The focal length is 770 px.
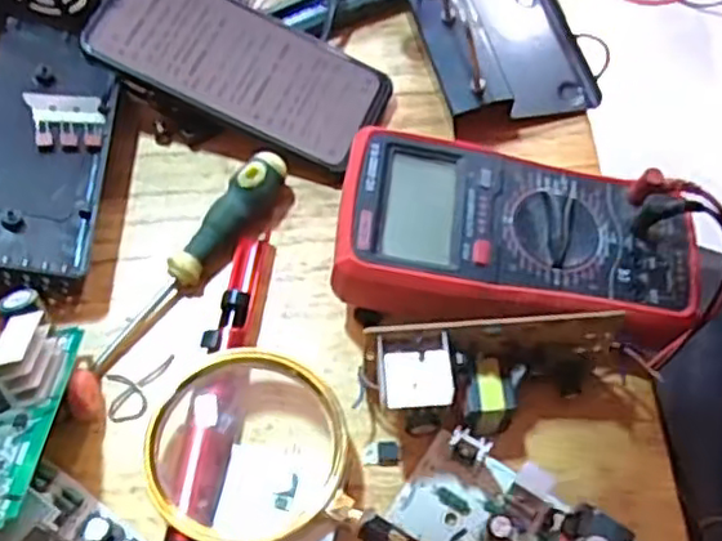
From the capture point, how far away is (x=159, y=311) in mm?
409

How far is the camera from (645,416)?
37.8cm

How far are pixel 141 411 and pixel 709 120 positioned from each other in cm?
117.3

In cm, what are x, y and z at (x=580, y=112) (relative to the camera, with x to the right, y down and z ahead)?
(13.7, -9.8, 47.4)

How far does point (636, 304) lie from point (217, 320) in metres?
0.212

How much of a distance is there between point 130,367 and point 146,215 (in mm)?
90

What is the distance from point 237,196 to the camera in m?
0.412

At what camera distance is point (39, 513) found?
31.2cm

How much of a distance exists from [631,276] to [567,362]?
0.175ft

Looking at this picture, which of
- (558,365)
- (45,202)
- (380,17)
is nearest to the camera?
(558,365)

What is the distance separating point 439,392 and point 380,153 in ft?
0.418

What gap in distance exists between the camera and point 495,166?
39.3cm

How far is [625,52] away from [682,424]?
815mm

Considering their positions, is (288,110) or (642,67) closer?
(288,110)

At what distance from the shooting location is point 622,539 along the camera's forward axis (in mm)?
308

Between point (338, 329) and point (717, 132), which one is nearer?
point (338, 329)

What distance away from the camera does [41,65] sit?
17.84 inches

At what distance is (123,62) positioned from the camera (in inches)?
17.07

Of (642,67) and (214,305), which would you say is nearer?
(214,305)

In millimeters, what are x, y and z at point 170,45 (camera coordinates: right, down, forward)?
(-105, -125, 439)

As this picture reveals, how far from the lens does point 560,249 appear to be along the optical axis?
37.3cm

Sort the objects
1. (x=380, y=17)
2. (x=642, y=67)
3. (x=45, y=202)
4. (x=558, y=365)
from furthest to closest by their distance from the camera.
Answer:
(x=642, y=67)
(x=380, y=17)
(x=45, y=202)
(x=558, y=365)

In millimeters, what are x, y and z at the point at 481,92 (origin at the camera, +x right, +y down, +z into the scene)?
(70, -103, 447)
